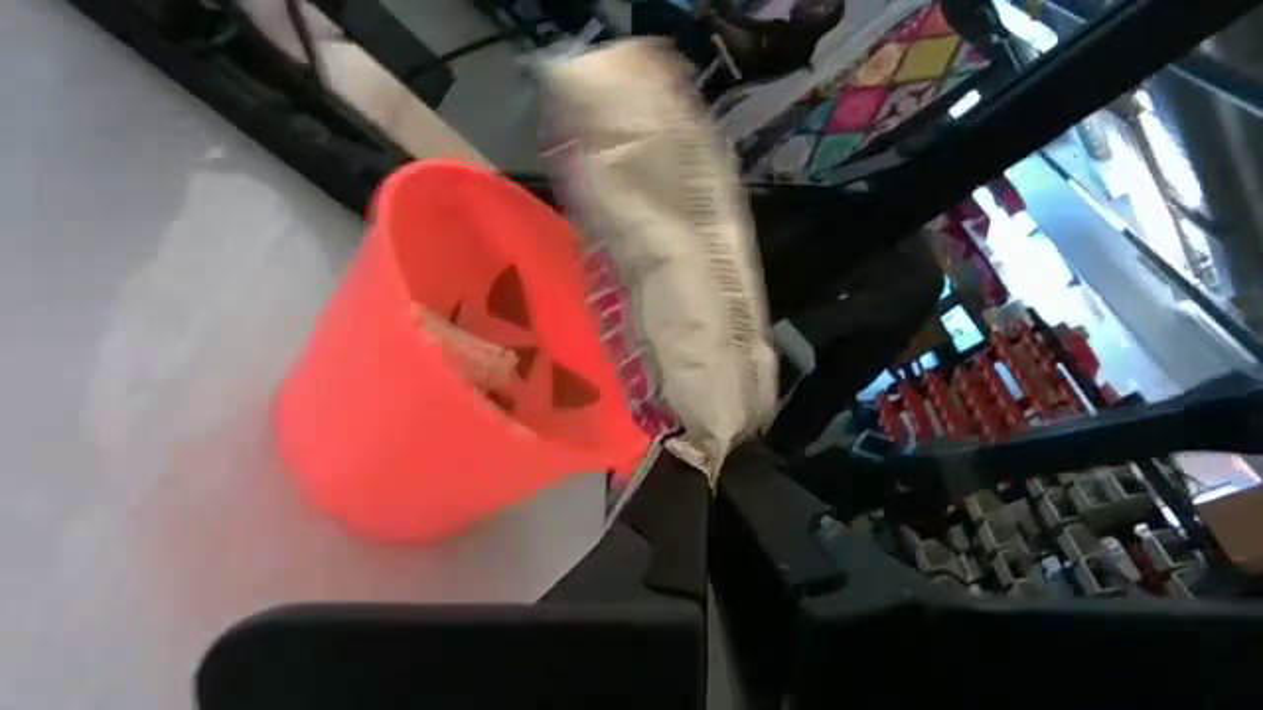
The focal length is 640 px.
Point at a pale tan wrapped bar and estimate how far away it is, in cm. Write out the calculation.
Location: (662, 257)
Endpoints: (588, 45), (759, 429)
Apparent size = √((759 - 588)² + (429 - 45)²) = 420 px
Actual size ≈ 7.2 cm
Depth = focal length × actual size / apparent size = 640 × 7.2 / 420 = 11.0 cm
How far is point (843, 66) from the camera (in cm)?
376.6
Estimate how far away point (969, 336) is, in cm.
362.5
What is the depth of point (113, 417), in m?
0.233
